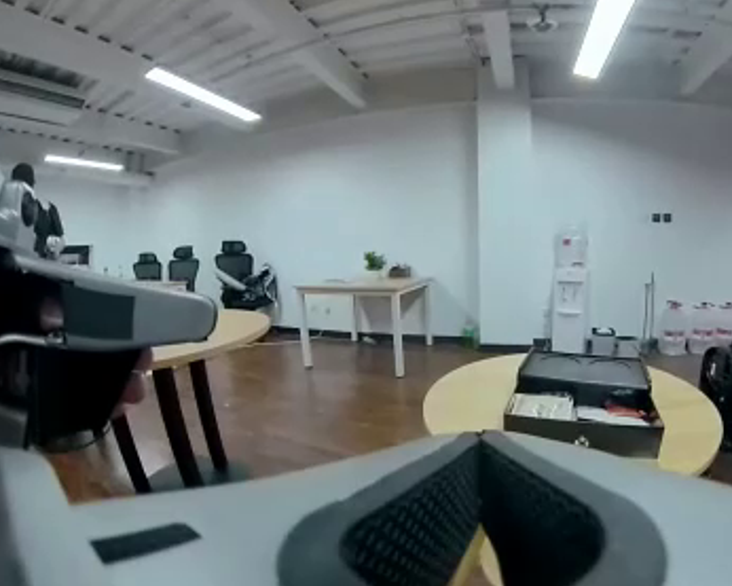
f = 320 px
(1) How far back from the lens is the spot at pixel <273, 428>? I need it in meters.
Solution: 1.98
(2) Okay, the spot at pixel <618, 273> versus the spot at pixel <221, 136>: which one's closer to the camera?
Solution: spot at pixel <618, 273>
(3) I'm wondering how far the spot at pixel <221, 136> is from the spot at pixel <386, 134>. I need it in meters.
Solution: 2.72
(4) Estimate how far the spot at pixel <273, 428> lies from the spot at pixel <618, 273> in the physical scene. I need it in meters.
Solution: 3.15
(5) The spot at pixel <386, 134> is it farther from camera than the spot at pixel <225, 127>?
Solution: No.
(6) dist the spot at pixel <223, 381> to the spot at pixel <714, 134>? I need it in meters.
Solution: 5.19
